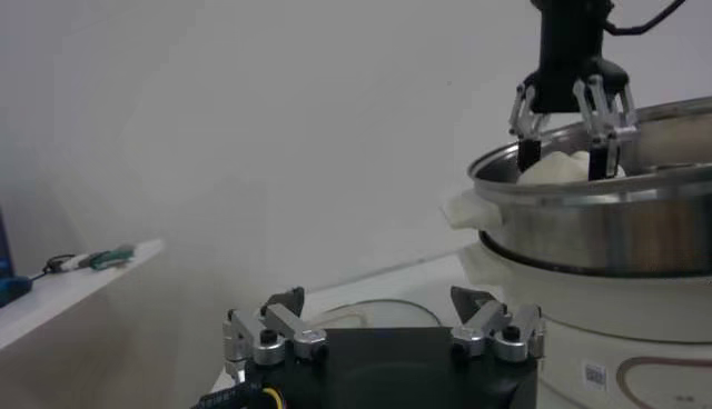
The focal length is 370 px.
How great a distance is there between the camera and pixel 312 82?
0.667 m

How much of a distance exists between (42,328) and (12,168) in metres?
0.350

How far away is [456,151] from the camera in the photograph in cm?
69.6

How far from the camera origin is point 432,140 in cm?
69.1

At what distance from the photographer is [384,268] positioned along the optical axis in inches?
29.65

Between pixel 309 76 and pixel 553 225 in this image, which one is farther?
pixel 309 76

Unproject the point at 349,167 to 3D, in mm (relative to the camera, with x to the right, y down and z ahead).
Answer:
(-18, -78, 704)

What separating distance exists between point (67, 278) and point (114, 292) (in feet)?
0.865

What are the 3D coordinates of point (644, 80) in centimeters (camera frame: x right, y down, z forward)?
(52.3, -23.3, 66.2)

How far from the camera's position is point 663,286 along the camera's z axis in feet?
0.797

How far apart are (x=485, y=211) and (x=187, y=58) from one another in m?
0.602

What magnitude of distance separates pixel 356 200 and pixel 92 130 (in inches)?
20.44

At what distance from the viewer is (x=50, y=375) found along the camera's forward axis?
81.5 cm

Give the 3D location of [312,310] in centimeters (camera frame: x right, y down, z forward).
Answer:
(-8.8, 18.9, 67.5)

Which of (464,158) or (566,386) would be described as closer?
(566,386)

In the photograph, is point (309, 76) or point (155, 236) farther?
point (155, 236)

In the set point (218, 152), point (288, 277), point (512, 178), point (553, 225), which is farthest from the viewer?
point (288, 277)

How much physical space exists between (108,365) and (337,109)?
758mm

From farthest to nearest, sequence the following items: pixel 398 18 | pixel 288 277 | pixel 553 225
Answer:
pixel 288 277 > pixel 398 18 > pixel 553 225

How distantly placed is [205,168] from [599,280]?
659 mm

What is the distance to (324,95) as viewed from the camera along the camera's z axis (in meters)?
0.672

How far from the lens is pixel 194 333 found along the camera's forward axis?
79.0 cm

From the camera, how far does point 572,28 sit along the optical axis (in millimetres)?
300
